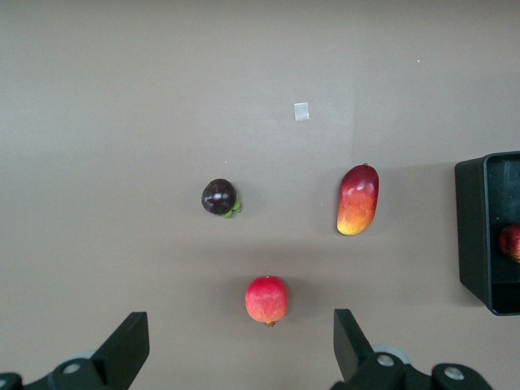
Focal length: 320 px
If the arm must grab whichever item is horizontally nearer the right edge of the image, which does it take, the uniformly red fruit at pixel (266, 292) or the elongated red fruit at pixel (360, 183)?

The elongated red fruit.

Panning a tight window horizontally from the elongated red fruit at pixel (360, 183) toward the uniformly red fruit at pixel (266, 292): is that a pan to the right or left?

Left.

